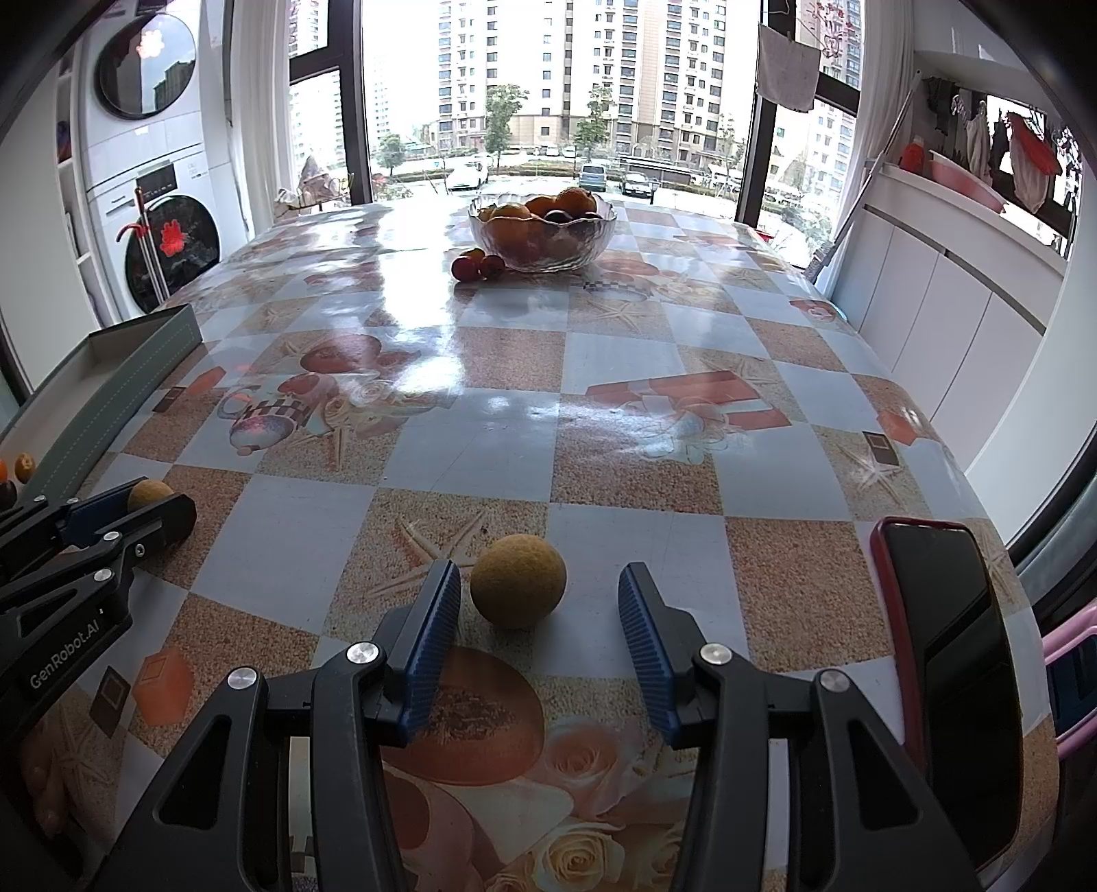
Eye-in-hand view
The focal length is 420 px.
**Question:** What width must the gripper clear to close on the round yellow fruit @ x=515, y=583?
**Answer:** About 2.6 cm.

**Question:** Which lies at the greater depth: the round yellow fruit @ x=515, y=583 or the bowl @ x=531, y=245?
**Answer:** The bowl.

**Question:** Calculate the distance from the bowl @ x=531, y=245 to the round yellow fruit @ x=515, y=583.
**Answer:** About 26.9 cm.

